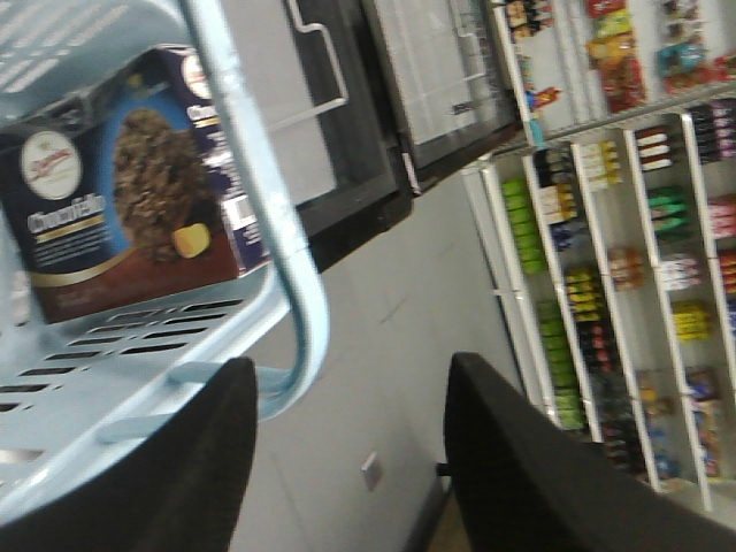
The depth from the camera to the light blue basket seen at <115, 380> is 25 cm.
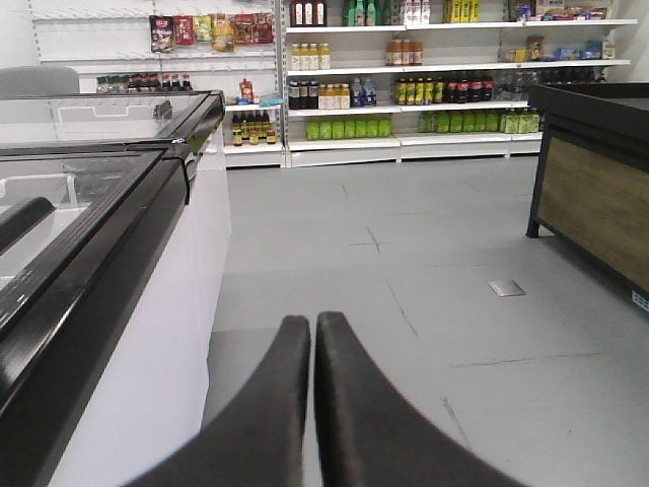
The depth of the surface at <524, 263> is 230 cm.
